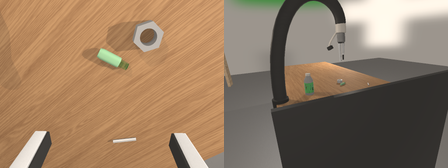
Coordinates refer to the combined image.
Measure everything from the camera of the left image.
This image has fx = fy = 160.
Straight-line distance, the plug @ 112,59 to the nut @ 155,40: 3 inches.
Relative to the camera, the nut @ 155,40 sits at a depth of 9 inches.
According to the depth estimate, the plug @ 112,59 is 10 inches from the camera.
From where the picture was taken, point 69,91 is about 12 inches away.
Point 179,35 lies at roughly 10 inches from the camera.
